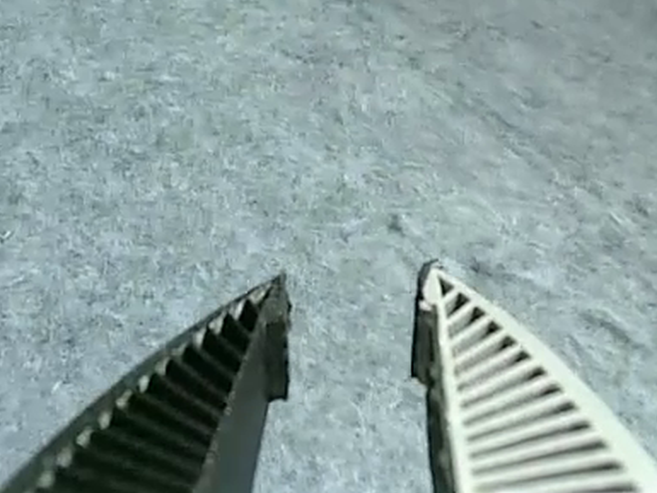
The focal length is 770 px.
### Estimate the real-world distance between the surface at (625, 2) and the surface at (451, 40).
70 mm

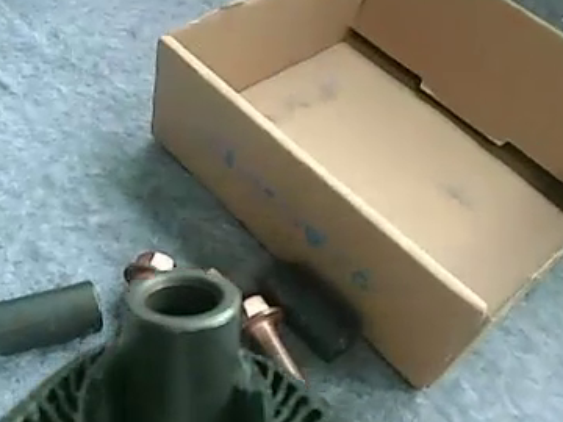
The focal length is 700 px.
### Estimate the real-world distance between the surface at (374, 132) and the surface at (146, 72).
109 mm

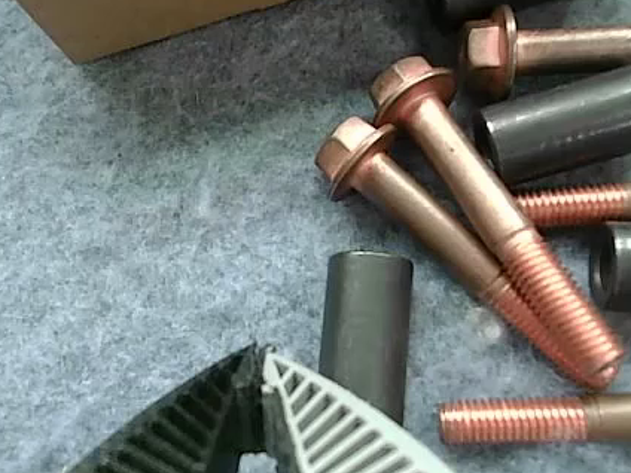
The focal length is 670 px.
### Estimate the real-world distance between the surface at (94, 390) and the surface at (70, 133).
64 mm

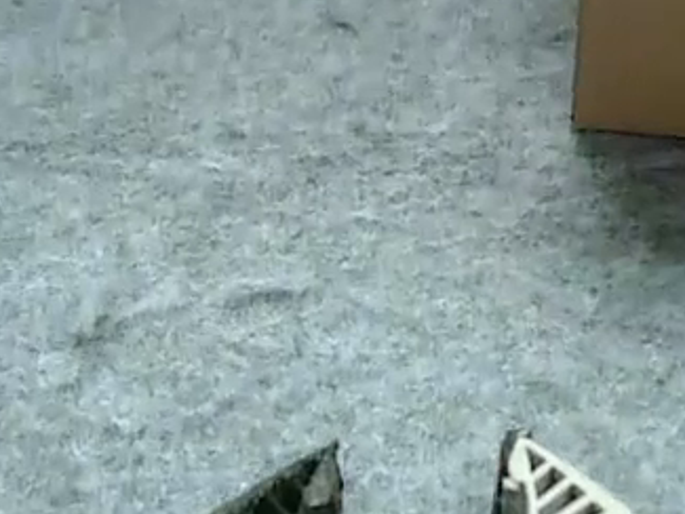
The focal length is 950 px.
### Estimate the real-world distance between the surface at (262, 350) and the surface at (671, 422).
80 mm

